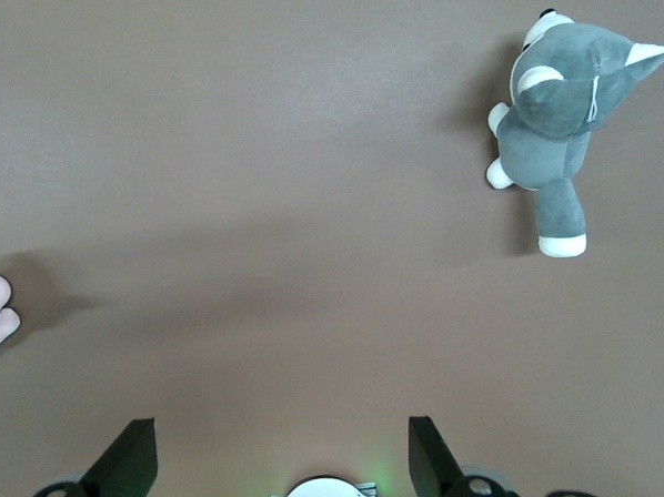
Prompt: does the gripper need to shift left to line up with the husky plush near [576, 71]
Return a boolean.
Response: False

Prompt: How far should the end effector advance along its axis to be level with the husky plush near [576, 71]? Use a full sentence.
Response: The fingertips would draw even with the husky plush near [576, 71] after a forward move of 279 millimeters.

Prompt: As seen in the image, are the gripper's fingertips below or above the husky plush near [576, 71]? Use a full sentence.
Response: The gripper's fingertips appear below the husky plush near [576, 71] in the image.

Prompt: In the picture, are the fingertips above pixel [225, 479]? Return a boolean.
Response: True.

